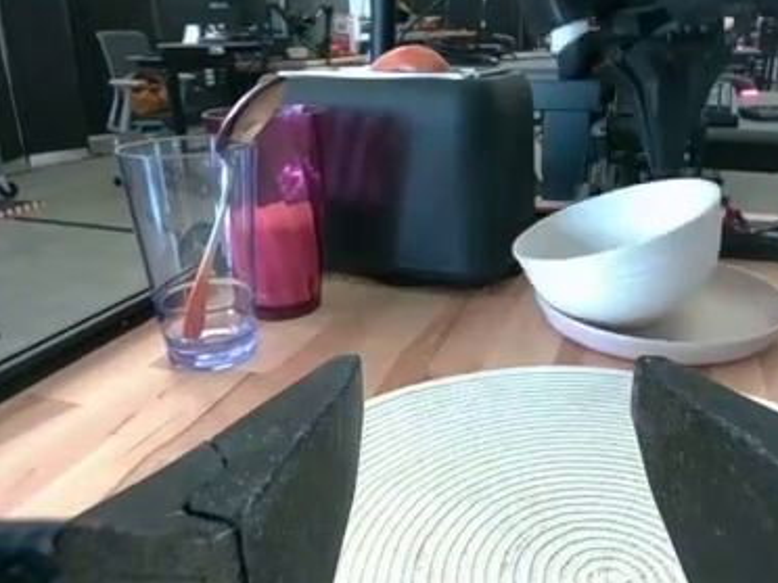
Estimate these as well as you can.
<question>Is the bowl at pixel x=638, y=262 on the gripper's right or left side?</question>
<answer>right</answer>
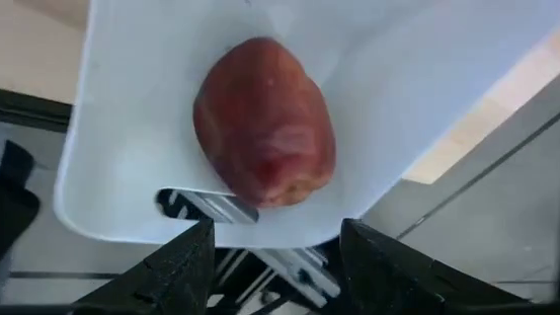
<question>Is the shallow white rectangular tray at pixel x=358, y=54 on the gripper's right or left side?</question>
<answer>right</answer>
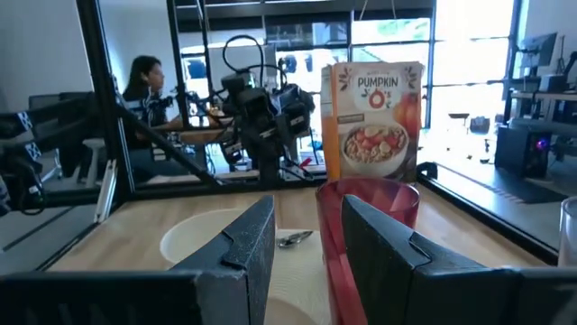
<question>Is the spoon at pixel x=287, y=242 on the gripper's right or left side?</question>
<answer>left</answer>
